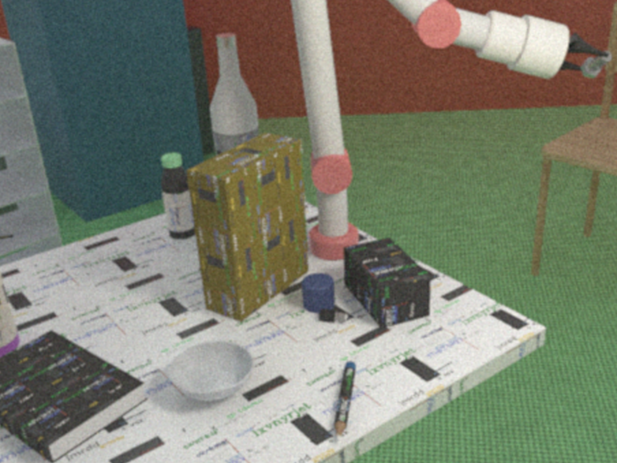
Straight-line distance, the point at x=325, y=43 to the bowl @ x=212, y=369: 0.45 metres.
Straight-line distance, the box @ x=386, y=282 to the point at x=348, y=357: 0.11 metres.
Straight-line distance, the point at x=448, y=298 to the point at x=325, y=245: 0.21 metres.
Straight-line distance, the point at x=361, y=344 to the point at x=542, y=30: 0.49 metres.
